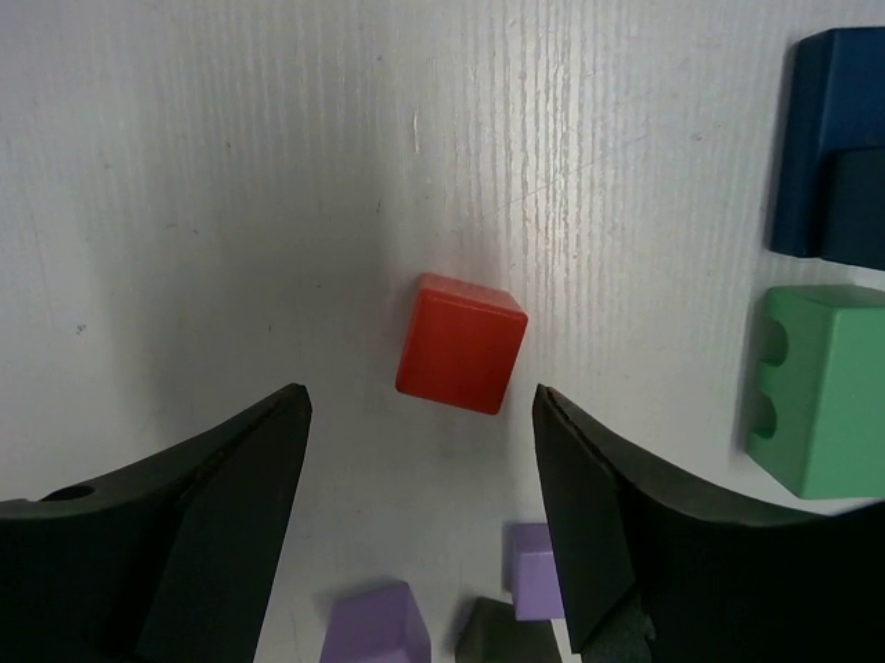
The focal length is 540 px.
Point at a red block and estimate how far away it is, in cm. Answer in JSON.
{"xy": [465, 328], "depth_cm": 14.1}
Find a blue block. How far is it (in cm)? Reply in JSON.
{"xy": [837, 97], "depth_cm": 14.3}
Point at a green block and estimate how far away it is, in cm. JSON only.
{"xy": [822, 448], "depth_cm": 15.3}
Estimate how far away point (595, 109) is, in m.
0.15
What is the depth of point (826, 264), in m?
0.17
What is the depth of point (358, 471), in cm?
18.5
